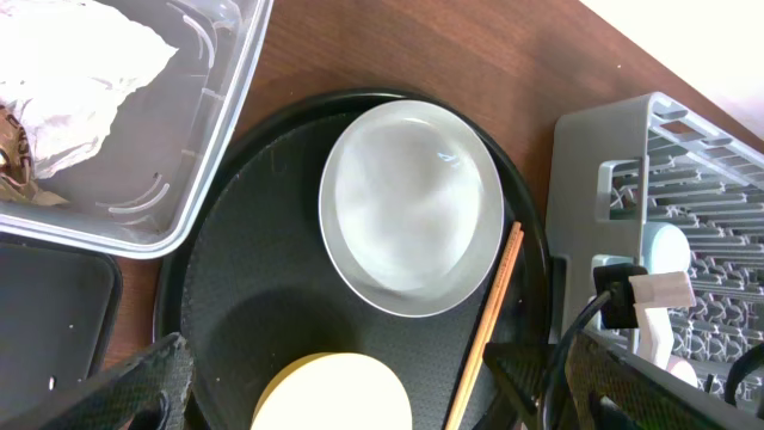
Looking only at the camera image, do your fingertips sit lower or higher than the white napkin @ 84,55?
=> lower
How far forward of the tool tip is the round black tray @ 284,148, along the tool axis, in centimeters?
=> 22.7
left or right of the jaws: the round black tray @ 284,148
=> left
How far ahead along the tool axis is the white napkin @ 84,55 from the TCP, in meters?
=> 0.171
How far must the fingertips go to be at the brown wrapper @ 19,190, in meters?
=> 0.221
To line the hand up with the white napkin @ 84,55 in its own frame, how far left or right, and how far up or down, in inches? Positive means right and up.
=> (-6.9, 2.3)
